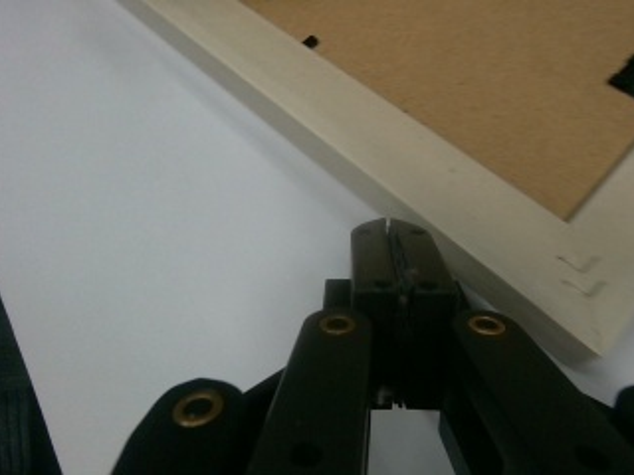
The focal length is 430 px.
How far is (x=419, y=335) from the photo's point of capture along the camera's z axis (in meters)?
0.077

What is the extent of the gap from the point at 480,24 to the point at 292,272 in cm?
10.8

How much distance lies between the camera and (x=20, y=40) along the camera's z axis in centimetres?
19.3

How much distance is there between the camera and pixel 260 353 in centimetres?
12.0

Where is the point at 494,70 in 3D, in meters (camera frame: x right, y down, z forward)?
(0.058, -0.055, 0.137)

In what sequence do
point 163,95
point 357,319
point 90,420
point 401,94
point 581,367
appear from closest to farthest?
1. point 357,319
2. point 581,367
3. point 90,420
4. point 401,94
5. point 163,95

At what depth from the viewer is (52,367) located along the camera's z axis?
12.9 centimetres

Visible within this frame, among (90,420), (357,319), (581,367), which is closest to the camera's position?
(357,319)

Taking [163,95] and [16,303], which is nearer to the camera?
[16,303]

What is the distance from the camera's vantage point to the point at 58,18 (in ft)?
0.642

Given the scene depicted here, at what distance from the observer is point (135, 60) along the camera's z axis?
0.177 metres

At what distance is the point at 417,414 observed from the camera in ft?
0.348

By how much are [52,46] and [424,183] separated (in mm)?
175

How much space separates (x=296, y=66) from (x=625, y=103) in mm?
101

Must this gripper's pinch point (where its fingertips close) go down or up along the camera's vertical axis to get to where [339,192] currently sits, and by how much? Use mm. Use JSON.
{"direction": "up", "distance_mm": 23}

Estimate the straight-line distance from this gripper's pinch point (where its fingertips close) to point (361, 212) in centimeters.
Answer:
2.8

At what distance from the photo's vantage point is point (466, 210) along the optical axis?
0.330 ft

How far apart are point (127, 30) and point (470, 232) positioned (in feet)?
0.550

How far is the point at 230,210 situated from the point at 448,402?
0.301 ft

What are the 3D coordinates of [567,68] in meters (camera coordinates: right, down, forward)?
(0.080, -0.054, 0.132)

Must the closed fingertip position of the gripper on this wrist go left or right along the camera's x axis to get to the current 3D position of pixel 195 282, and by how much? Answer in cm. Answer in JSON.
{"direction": "left", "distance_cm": 5.3}

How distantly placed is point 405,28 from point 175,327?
12.7cm

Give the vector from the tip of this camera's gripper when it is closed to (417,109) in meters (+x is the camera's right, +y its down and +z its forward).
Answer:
(0.017, -0.050, 0.026)

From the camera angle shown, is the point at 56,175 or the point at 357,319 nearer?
the point at 357,319

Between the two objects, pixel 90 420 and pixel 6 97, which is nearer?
pixel 90 420

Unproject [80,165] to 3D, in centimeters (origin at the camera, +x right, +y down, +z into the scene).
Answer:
(-8.4, -2.6, 15.9)

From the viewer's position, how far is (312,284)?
12.7 cm
